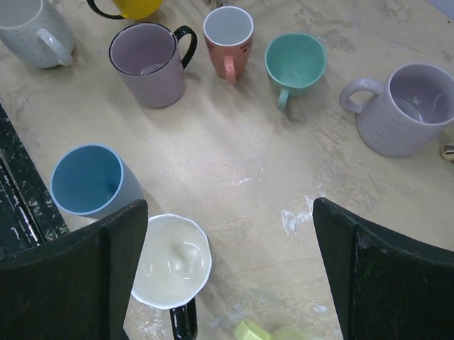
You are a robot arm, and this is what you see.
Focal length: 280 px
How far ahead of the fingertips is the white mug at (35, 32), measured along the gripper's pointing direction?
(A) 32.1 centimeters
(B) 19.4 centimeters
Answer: (A) 32.1 centimeters
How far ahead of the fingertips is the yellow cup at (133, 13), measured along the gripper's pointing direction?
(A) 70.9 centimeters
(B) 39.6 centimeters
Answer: (B) 39.6 centimeters
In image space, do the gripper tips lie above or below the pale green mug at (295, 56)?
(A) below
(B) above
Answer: (A) below
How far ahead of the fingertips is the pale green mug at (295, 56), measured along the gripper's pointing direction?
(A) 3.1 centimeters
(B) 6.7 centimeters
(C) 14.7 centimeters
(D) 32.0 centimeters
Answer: (D) 32.0 centimeters
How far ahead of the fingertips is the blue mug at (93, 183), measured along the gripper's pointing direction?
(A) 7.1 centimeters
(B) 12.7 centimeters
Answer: (B) 12.7 centimeters
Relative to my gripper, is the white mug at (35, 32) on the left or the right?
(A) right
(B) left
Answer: (B) left
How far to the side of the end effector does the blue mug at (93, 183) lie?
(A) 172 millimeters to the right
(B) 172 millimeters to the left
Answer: (B) 172 millimeters to the left
